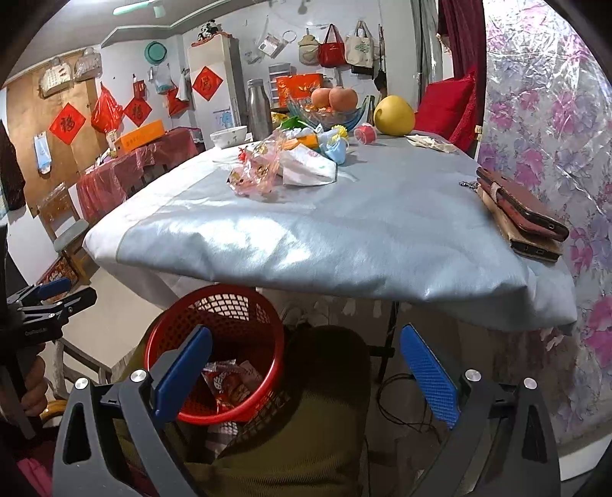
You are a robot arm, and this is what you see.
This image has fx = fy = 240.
**Question:** which one is more distant the fruit bowl at column 333, row 105 or the spot at column 165, row 246
**Answer:** The fruit bowl at column 333, row 105 is further.

**Question:** The white paper bag at column 310, row 168 is how far from the camera?
**Answer:** 329 millimeters.

**Question:** Can you tell if the spot at column 477, row 231 is more than 420 millimeters away from the camera?
**Answer:** no

**Question:** What's the 3D distance the white paper bag at column 310, row 168 to the spot at column 243, row 208?
**Answer:** I'd say 123 millimeters.

**Question:** Find the depth of the spot at column 243, row 208.
**Answer:** Estimated at 274 millimeters.

**Question:** The spot at column 209, row 278 is it farther from camera than the spot at column 259, row 62?
**Answer:** no

**Question:** Which would the camera see as farther away: the spot at column 369, row 150 or the spot at column 166, row 266?
**Answer:** The spot at column 369, row 150 is further away.

